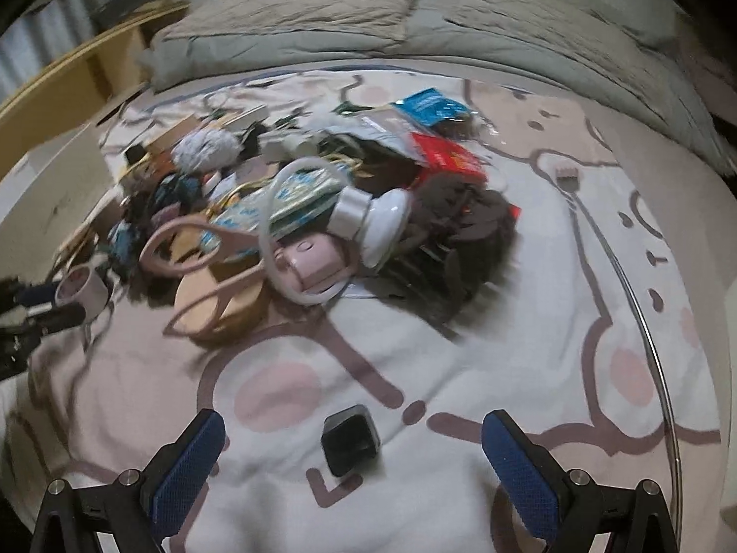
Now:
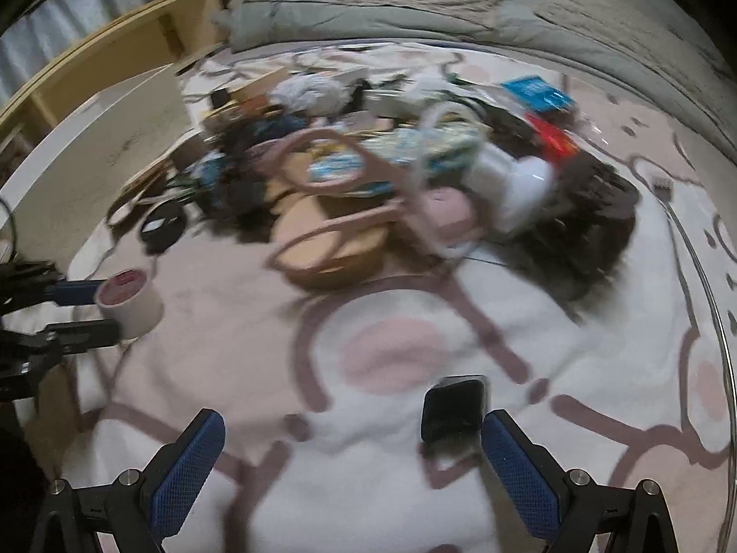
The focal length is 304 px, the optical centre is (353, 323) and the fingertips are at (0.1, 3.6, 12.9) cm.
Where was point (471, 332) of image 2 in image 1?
[342, 368]
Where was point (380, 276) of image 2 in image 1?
[264, 326]
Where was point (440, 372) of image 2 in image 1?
[318, 407]
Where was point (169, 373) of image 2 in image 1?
[109, 429]
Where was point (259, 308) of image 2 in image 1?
[171, 366]
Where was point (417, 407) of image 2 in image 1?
[300, 439]
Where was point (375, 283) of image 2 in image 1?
[260, 333]
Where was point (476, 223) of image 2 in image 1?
[344, 263]
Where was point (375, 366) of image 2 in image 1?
[262, 408]
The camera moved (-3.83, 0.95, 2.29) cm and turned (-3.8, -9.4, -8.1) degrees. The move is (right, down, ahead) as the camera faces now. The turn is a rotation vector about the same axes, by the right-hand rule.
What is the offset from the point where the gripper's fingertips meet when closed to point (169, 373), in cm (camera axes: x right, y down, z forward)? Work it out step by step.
Match in image 1: (109, 429)
Lens distortion: too large to triangulate
Depth by eye ≈ 16.2 cm
Right of the camera ≈ -11.5 cm
Down from the camera ≈ 3.1 cm
From the fingertips = (right, down, depth) − fingertips = (-11.5, 3.1, 16.2) − (0.1, 3.6, 12.9) = (-11.6, -0.5, 3.3) cm
Between the fingers? no
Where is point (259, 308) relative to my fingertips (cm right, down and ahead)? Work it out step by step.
Match in image 1: (171, 366)
Lens distortion: too large to triangulate
Depth by eye ≈ 17.4 cm
Right of the camera ≈ -5.6 cm
Down from the camera ≈ -0.9 cm
From the fingertips = (right, down, depth) − fingertips = (-5.6, -0.9, 17.4) − (0.1, 3.6, 12.9) = (-5.7, -4.5, 4.5) cm
Between the fingers? no
